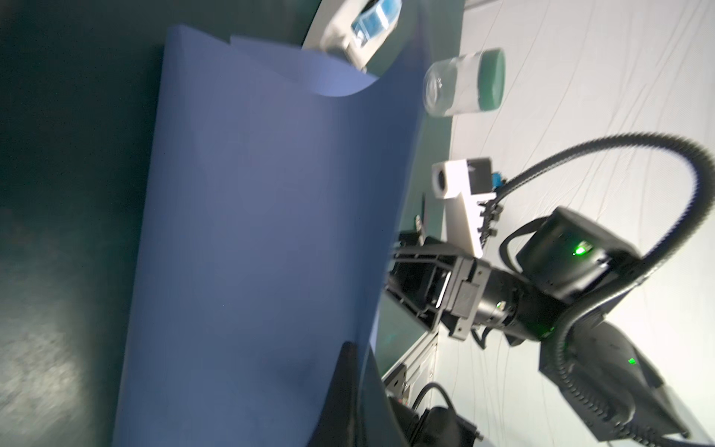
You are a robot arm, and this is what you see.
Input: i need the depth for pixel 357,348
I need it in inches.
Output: 3.4 inches
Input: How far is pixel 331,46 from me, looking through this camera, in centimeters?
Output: 20.9 centimeters
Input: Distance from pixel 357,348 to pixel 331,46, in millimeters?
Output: 215 millimeters
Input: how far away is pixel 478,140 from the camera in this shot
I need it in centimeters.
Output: 58.3 centimeters
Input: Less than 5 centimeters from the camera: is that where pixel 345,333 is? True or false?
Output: False
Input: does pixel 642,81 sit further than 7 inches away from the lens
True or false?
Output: True
